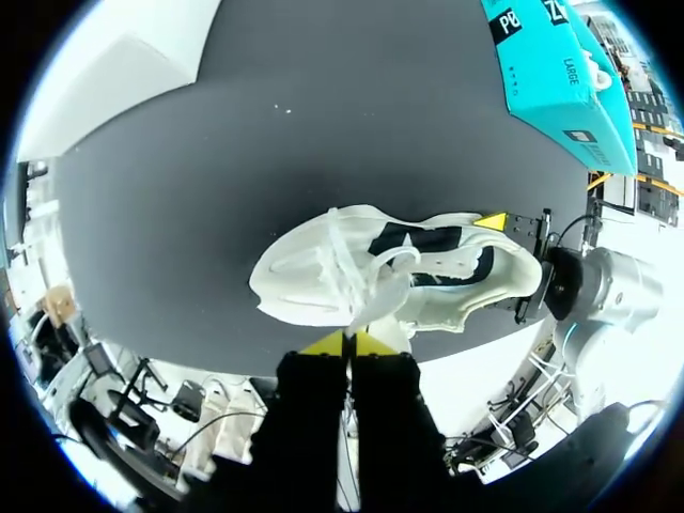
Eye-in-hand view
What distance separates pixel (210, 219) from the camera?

Around 210 mm

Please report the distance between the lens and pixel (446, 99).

Around 206 mm

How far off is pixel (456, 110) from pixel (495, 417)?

Around 3847 mm

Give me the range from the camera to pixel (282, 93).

Around 182 mm

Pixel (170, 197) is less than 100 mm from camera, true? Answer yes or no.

No

